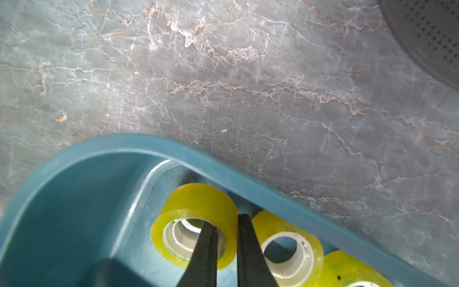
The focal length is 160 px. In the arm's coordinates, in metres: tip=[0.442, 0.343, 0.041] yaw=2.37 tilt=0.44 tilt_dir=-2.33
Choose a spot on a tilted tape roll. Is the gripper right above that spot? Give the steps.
Tilted tape roll: at (198, 198)
Where the gripper would land: (227, 230)
Gap right in the image ≈ -0.015 m
Gap up in the image ≈ 0.021 m
Image right, in the arm's axes = (cos(yaw), sin(yaw)) = (cos(2.37), sin(2.37)) = (-0.717, 0.697)
Image up, in the arm's axes = (-sin(yaw), cos(yaw)) = (-0.697, -0.717)
Move = gap right × image right + gap up × image up = -0.015 × (-0.717, 0.697) + 0.021 × (-0.697, -0.717) = (-0.004, -0.026) m
Target = tip + move = (0.442, 0.343) + (-0.004, -0.026) = (0.438, 0.317) m
Length of the move = √((-0.004)² + (-0.026)²) = 0.026 m
Lined up (within 0.02 m)? 0.026 ≥ 0.02, so no
